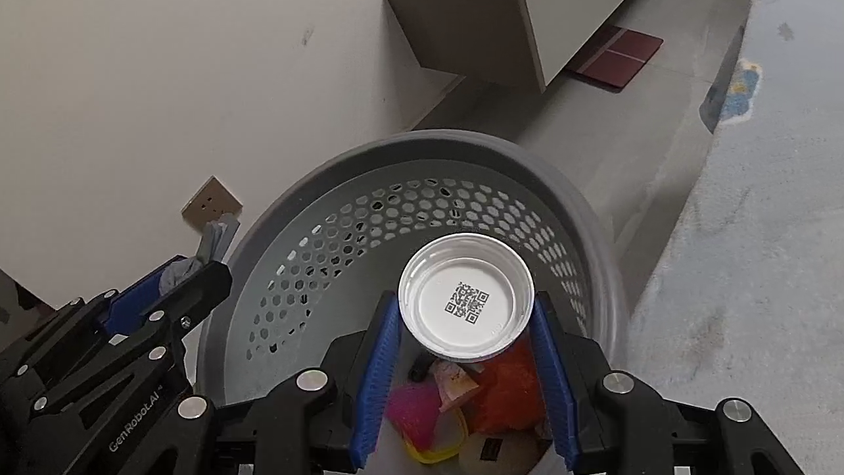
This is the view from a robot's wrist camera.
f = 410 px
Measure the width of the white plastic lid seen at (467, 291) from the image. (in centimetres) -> ~4.1 cm.
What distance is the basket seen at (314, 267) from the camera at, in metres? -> ~0.310 m.
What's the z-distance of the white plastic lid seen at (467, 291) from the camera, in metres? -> ~0.127 m.
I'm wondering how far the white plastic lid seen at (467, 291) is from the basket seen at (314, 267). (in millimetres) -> ~220 mm.
